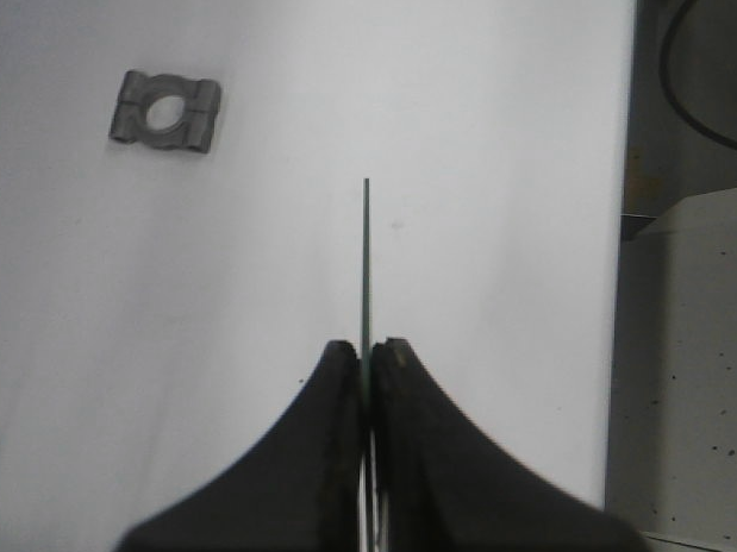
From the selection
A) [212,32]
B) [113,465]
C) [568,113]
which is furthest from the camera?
[212,32]

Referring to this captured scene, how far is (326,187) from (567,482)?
0.596 ft

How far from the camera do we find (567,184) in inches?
11.70

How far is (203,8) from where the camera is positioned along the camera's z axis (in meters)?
0.330

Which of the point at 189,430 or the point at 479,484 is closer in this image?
the point at 479,484

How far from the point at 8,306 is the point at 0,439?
0.065 metres

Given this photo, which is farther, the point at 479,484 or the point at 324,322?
the point at 324,322

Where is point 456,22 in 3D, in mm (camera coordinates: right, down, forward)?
(49, -141, 319)

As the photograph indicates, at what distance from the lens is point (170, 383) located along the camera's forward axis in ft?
0.949

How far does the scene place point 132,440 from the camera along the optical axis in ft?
0.935

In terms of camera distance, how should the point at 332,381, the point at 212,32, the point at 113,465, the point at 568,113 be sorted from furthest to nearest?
the point at 212,32 → the point at 568,113 → the point at 113,465 → the point at 332,381

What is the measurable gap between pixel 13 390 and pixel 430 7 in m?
0.296

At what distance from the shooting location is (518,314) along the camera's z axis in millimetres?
286

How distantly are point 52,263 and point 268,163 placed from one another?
12.3 cm

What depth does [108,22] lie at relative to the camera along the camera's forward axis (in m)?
0.331

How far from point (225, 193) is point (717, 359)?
1.871 feet

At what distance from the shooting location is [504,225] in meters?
0.295

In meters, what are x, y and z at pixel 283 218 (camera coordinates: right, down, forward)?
(-0.044, -0.030, 0.302)

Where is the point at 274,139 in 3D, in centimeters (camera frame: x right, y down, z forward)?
(-5.1, -7.3, 31.1)

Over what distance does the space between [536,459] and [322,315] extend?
4.72 inches

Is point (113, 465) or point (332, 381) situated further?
point (113, 465)

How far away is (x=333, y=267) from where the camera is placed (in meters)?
0.296

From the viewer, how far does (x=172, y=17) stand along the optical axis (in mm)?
330
